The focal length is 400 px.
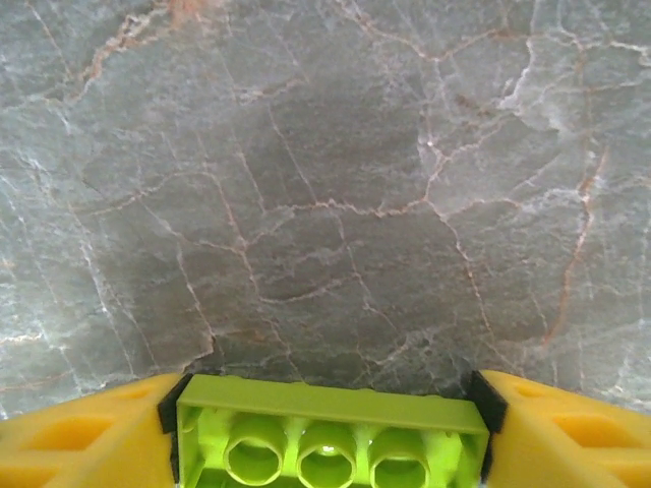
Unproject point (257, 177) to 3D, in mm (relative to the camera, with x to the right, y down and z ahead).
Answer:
(-15, -13, 82)

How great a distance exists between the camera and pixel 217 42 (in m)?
0.076

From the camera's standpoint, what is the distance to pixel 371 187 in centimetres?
8.2

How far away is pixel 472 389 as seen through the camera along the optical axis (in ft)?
0.300

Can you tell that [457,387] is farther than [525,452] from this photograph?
Yes

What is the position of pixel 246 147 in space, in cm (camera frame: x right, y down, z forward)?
(-1.7, -1.9, 8.1)

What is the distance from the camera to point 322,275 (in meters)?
0.087

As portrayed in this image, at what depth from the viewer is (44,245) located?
89 millimetres

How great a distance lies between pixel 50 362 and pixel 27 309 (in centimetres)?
1.4

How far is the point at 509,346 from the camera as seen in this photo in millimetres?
90

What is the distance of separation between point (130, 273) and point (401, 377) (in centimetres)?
6.7

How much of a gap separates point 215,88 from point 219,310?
4.8cm

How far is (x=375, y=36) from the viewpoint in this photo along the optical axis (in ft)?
0.244

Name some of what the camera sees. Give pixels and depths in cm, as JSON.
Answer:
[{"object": "yellow-green lego", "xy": [326, 412], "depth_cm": 8.2}]

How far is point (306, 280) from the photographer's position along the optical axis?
88 millimetres

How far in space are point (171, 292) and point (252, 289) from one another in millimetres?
19
